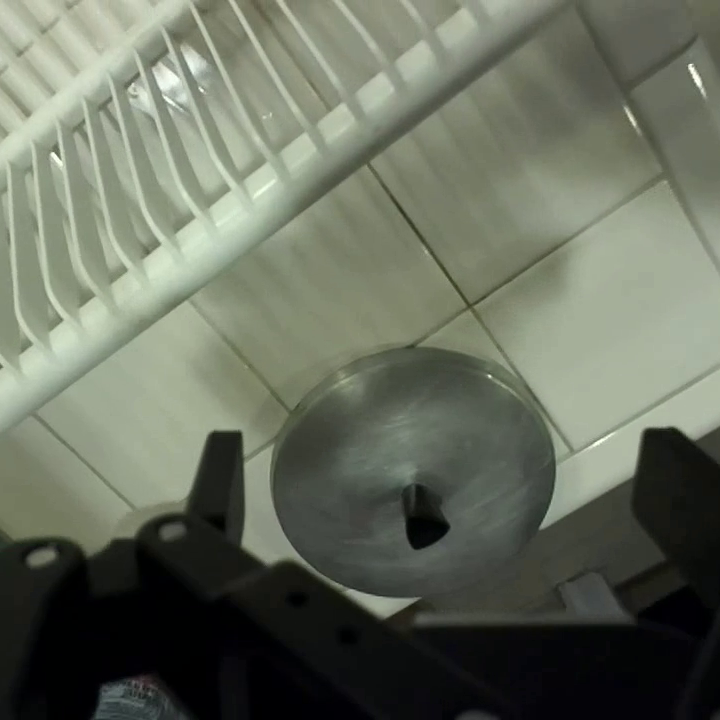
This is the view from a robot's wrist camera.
Estimate the lid at (x=397, y=441)'s real width, not how big it looks in the image. I need it in mm. Format: JSON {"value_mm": 150}
Give me the depth of the white tiled counter at (x=612, y=310). I need it in mm. Format: JSON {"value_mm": 375}
How much distance separates the camera from the white dish rack at (x=207, y=251)? I need it in mm. Format: JSON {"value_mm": 248}
